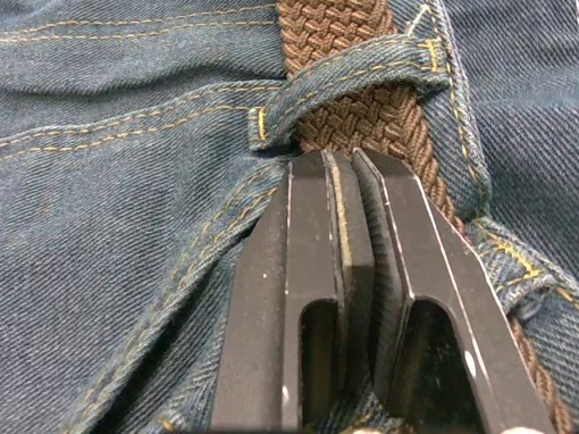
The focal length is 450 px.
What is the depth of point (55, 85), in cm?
14.0
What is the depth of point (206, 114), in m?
0.122
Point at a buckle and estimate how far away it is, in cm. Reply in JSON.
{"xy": [359, 283], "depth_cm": 6.2}
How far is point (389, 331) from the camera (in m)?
0.061
